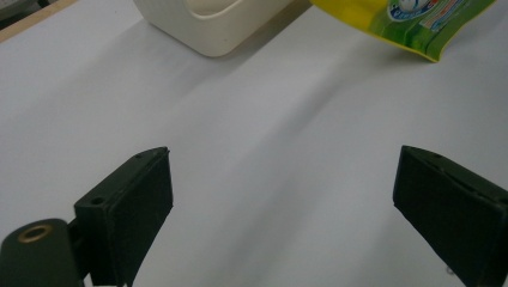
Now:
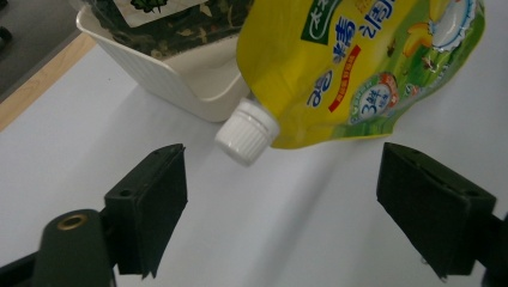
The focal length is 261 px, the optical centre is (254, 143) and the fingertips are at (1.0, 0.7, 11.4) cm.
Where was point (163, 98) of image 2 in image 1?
[164, 31]
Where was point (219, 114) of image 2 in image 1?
[218, 42]
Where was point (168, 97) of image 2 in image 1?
[167, 27]
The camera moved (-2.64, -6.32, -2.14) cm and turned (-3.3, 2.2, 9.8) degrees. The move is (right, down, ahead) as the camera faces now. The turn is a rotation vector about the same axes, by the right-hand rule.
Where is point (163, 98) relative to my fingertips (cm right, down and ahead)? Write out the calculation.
Same point in image 1: (164, 31)
Lens distortion: small
Corrected for the turn = (164, 31) rotated by (3.3, -2.2, -9.8) degrees = (130, 30)
Shift in y = 30 - 98 = -68 px
Pixels from centre = 30 - 143 = -113 px
Depth = (focal length * move down - pixels from centre * move ahead) / shift = (261 * (-6.32) - (-113) * (-2.14)) / (-68) = (-1649.52 - 241.82) / (-68) = -1891.34 / (-68) = 27.8 cm
Right of the camera = (x - centre x) * depth / focal length = (163 - 254) * 27.8 / 261 = -9.7 cm
Down from the camera = (y - centre y) * depth / focal length = (98 - 143) * 27.8 / 261 = -4.8 cm
From the fingertips = (right, down, depth) - fingertips = (-9.7, -4.8, 27.8) - (1.0, 0.7, 11.4) = (-10.7, -5.5, 16.4) cm
Would the fingertips close on that exact spot? no
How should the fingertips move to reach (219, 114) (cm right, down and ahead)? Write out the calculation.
Same point in image 1: (218, 42)
Lens distortion: small
Corrected for the turn = (218, 42) rotated by (3.3, -2.2, -9.8) degrees = (188, 32)
Shift in y = 32 - 114 = -82 px
Pixels from centre = 32 - 143 = -111 px
Depth = (focal length * move down - pixels from centre * move ahead) / shift = (261 * (-6.32) - (-111) * (-2.14)) / (-82) = (-1649.52 - 237.54) / (-82) = -1887.06 / (-82) = 23.0 cm
Right of the camera = (x - centre x) * depth / focal length = (219 - 254) * 23.0 / 261 = -3.1 cm
Down from the camera = (y - centre y) * depth / focal length = (114 - 143) * 23.0 / 261 = -2.6 cm
From the fingertips = (right, down, depth) - fingertips = (-3.1, -2.6, 23.0) - (1.0, 0.7, 11.4) = (-4.1, -3.3, 11.6) cm
Would the fingertips close on that exact spot? no
